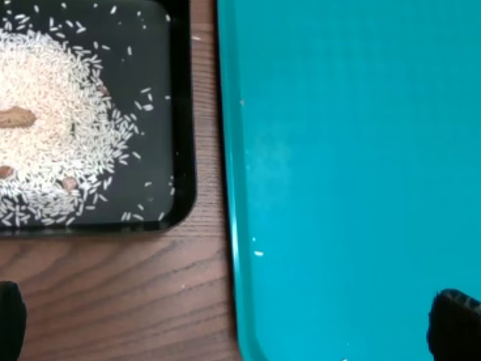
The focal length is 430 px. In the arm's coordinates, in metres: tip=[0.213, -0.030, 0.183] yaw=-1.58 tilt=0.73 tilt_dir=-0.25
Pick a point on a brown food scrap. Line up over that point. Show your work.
Brown food scrap: pixel (16, 117)
Going straight down, the gripper lands at: (165, 278)
Gap right in the image ≈ -0.100 m
Gap up in the image ≈ 0.100 m
Image right, in the arm's axes = (cos(yaw), sin(yaw)) = (cos(-1.58), sin(-1.58)) = (-0.009, -1.000)
Image up, in the arm's axes = (-sin(yaw), cos(yaw)) = (1.000, -0.009)
Move = gap right × image right + gap up × image up = -0.100 × (-0.009, -1.000) + 0.100 × (1.000, -0.009) = (0.101, 0.099) m
New position = tip + move = (0.213, -0.030) + (0.101, 0.099) = (0.314, 0.069) m
Length of the move = √(0.101² + 0.099²) = 0.141 m
Lined up to begin with (within 0.02 m)? 0.141 ≥ 0.02, so no
